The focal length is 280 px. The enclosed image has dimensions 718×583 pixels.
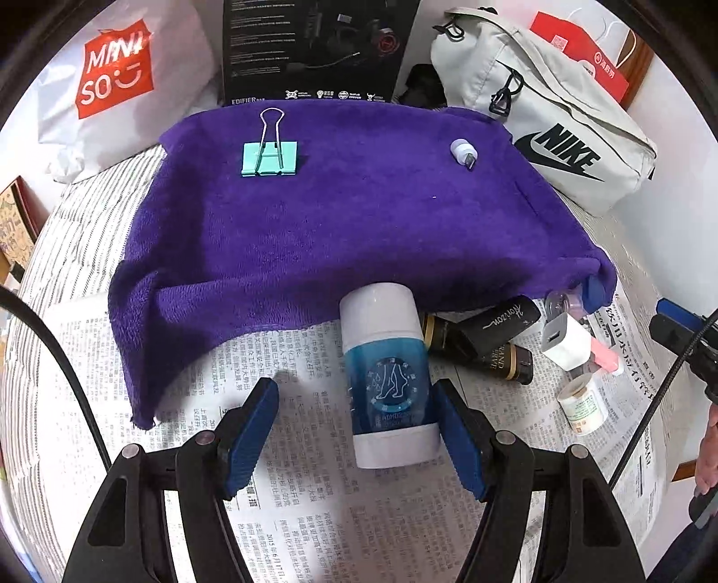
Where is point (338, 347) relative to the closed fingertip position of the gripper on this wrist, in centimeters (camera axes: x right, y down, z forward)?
(-0.8, -1.7, 0.6)

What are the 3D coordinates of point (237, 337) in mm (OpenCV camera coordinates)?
(-59, 13, 130)

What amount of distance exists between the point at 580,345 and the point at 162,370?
0.767 feet

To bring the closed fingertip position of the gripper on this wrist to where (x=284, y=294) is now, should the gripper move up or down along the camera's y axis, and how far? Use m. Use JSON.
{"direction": "up", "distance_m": 0.042}

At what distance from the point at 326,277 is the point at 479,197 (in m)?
0.181

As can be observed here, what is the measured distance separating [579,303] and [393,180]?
0.172 metres

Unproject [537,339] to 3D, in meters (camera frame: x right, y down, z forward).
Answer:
(0.126, 0.019, 0.159)

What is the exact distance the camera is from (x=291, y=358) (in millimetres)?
130

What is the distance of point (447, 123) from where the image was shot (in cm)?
23.5

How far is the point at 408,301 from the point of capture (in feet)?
0.385

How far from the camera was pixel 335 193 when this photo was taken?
0.597 feet

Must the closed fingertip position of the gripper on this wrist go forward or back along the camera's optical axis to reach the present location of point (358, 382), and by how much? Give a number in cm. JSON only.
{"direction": "back", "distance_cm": 2.6}

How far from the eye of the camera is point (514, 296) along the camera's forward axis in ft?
0.518

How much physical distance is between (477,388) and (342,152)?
0.209m

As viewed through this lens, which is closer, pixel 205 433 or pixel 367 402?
pixel 205 433

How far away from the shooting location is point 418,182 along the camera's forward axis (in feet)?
0.670

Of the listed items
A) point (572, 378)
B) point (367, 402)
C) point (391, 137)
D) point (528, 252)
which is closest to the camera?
point (367, 402)

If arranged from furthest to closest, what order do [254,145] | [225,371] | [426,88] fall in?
[426,88] > [254,145] > [225,371]

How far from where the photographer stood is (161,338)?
0.315 feet

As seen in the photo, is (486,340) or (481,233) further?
(481,233)

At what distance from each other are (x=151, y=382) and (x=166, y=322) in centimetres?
2.8

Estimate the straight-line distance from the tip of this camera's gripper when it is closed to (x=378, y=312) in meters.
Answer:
0.041

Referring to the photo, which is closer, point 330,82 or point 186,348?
point 186,348

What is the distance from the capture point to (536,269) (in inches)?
5.42

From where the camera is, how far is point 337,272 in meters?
0.112

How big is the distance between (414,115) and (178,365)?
29.4 centimetres

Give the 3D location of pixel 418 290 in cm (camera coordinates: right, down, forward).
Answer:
(3.0, -1.0, 12.8)
